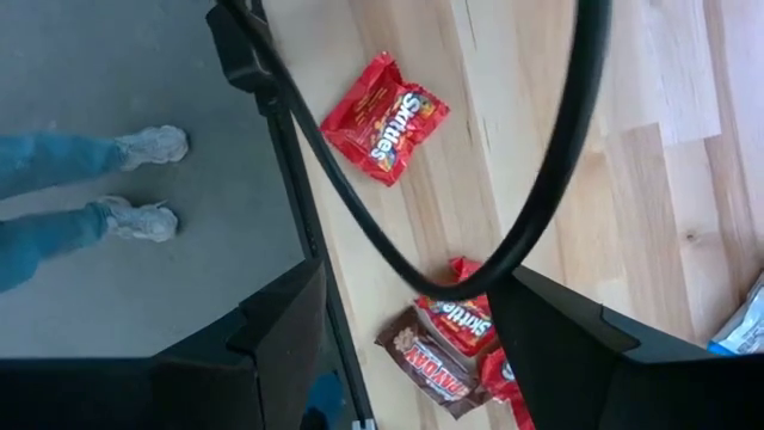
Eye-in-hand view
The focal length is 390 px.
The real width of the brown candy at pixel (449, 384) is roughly 3.4 cm.
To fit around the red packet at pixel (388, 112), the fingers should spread 6.6 cm.
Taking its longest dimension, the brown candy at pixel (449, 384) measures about 9.6 cm.
